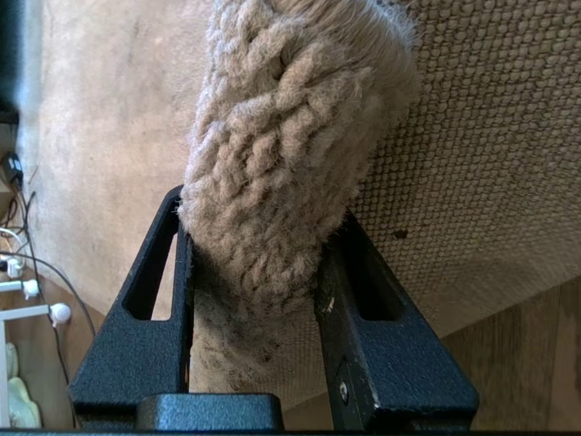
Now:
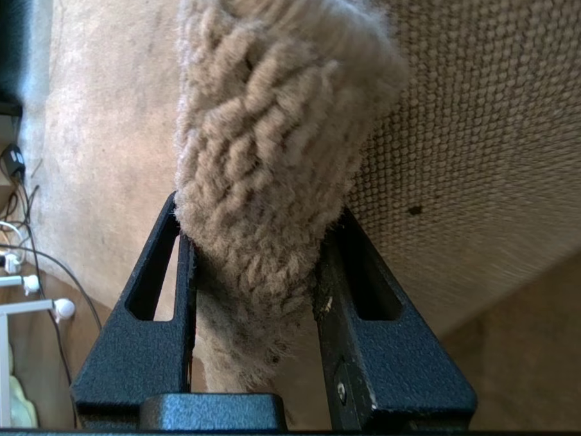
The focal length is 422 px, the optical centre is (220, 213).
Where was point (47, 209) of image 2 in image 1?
[44, 215]
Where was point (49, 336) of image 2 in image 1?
[49, 339]
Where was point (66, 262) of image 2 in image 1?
[61, 268]
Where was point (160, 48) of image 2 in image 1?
[138, 58]
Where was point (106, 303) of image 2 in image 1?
[98, 308]
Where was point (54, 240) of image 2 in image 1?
[51, 246]
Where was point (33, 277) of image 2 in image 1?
[33, 282]
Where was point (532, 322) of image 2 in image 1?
[478, 332]
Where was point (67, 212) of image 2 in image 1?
[61, 219]
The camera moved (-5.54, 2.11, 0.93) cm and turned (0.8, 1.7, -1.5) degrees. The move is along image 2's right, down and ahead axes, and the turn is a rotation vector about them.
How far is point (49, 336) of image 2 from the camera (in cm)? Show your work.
Same point in image 1: (49, 339)
Lens distortion: small
Corrected for the turn = (49, 339) rotated by (-0.8, -1.7, 1.5) degrees = (30, 342)
Shift in x = 30 - 49 = -19 px
Pixels from centre = 30 - 220 = -190 px
Depth = (focal length × move right - pixels from centre × move ahead) / shift = (422 × (-5.54) - (-190) × 0.93) / (-19) = (-2337.88 - (-176.7)) / (-19) = -2161.18 / (-19) = 113.7 cm
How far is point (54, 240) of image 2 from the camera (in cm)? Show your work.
Same point in image 1: (51, 246)
Lens distortion: small
Corrected for the turn = (51, 246) rotated by (-0.8, -1.7, 1.5) degrees = (35, 248)
Shift in x = 35 - 54 = -19 px
Pixels from centre = 35 - 220 = -185 px
Depth = (focal length × move right - pixels from centre × move ahead) / shift = (422 × (-5.54) - (-185) × 0.93) / (-19) = (-2337.88 - (-172.05)) / (-19) = -2165.83 / (-19) = 114.0 cm
